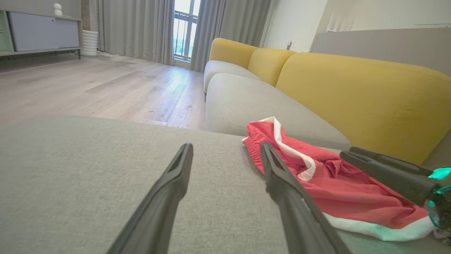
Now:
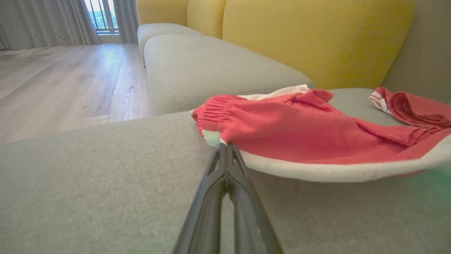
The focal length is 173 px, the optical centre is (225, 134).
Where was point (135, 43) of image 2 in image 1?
[200, 72]
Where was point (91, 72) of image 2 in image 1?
[162, 86]
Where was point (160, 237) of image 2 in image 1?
[226, 195]
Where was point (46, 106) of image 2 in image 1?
[124, 102]
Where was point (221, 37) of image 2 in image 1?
[275, 85]
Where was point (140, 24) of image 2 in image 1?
[210, 59]
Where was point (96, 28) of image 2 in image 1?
[174, 53]
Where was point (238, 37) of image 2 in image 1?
[290, 89]
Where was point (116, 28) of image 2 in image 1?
[189, 57]
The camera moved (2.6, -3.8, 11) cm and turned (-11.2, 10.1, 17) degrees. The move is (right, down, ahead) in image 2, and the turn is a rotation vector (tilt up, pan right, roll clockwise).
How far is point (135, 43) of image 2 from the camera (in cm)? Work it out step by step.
In image 1: (200, 72)
Lens distortion: small
Corrected for the turn = (200, 72) rotated by (11.2, -10.1, -17) degrees = (139, 43)
Shift in x = 139 − 135 = 4 px, too small to triangulate
Estimated depth ≈ 284.7 cm
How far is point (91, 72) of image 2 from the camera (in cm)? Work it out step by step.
In image 1: (162, 86)
Lens distortion: small
Corrected for the turn = (162, 86) rotated by (11.2, -10.1, -17) degrees = (100, 71)
Shift in x = 100 − 91 = 9 px, too small to triangulate
Estimated depth ≈ 156.7 cm
